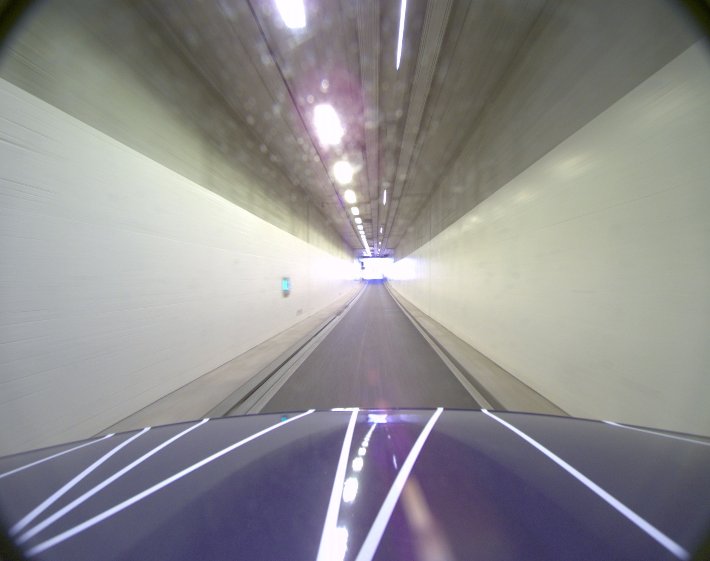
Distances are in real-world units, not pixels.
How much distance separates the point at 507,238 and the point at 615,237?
1.80m

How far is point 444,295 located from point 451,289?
802mm

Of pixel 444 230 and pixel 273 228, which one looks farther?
pixel 444 230

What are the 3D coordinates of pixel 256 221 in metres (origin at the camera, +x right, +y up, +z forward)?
(-2.35, 1.45, 5.88)

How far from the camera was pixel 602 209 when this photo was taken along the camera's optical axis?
2.27 metres

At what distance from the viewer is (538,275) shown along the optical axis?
3.14m

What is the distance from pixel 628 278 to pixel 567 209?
0.98m

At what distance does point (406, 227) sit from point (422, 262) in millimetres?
5540

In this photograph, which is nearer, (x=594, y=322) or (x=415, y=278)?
(x=594, y=322)

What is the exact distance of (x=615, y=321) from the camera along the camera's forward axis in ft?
7.01

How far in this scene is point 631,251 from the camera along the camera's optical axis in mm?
2009

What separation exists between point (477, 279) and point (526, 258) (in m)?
1.72

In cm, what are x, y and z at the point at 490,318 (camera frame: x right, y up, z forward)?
(241, -63, 449)

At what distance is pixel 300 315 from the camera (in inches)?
361

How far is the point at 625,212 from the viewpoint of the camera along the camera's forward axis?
2053mm

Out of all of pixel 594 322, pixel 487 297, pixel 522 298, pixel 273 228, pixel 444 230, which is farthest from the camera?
pixel 444 230

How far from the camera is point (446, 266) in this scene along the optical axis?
7370mm

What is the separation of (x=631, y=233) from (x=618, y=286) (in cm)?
44

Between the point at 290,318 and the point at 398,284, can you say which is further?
the point at 398,284

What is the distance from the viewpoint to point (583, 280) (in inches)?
97.7

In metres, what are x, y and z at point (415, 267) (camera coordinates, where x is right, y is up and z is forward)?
(3.21, 0.87, 13.66)

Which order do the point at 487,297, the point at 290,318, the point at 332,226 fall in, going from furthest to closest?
the point at 332,226 → the point at 290,318 → the point at 487,297

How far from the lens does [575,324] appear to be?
100 inches
